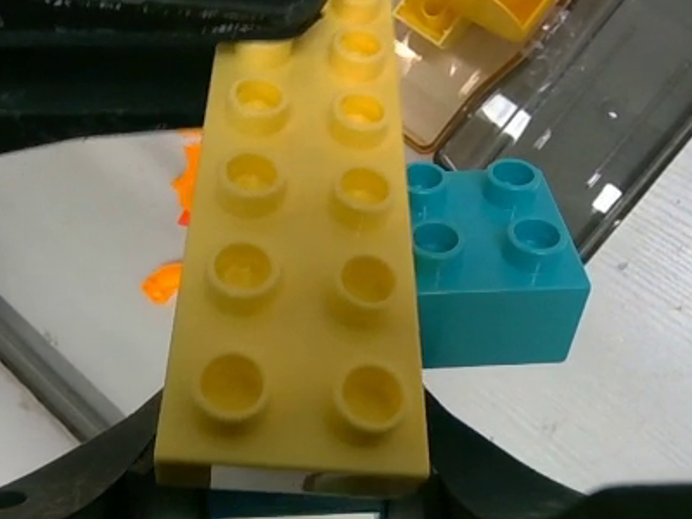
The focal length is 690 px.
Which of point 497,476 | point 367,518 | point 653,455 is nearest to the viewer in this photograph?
point 497,476

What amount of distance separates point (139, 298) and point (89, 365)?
0.054m

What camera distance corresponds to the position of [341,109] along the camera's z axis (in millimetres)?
108

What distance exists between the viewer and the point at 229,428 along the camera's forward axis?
0.080m

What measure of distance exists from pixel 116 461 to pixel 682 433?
12.23 inches

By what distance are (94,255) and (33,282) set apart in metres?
0.048

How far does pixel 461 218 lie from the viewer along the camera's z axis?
0.448 ft

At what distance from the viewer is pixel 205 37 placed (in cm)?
11.0

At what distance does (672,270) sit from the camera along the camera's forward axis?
1.094ft

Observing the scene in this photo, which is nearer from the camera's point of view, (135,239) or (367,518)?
(367,518)

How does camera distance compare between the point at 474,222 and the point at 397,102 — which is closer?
the point at 397,102

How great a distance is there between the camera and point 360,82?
0.112 metres

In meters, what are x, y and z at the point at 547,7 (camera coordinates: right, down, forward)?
(0.089, -0.112, 0.309)

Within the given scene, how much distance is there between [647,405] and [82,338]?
32.3 centimetres

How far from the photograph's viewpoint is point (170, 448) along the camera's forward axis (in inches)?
3.07

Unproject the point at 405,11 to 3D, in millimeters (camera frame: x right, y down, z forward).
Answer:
(30, -127, 353)

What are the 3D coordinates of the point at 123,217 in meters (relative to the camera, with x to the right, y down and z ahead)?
(-0.137, -0.026, 0.417)

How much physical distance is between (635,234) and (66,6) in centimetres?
30.2

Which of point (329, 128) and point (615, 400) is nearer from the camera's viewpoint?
point (329, 128)

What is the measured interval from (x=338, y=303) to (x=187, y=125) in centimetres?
5.5

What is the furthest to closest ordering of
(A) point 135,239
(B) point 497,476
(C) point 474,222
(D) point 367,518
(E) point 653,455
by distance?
(A) point 135,239 > (D) point 367,518 > (E) point 653,455 > (C) point 474,222 > (B) point 497,476

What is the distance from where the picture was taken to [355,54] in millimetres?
117

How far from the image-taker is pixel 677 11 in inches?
13.43
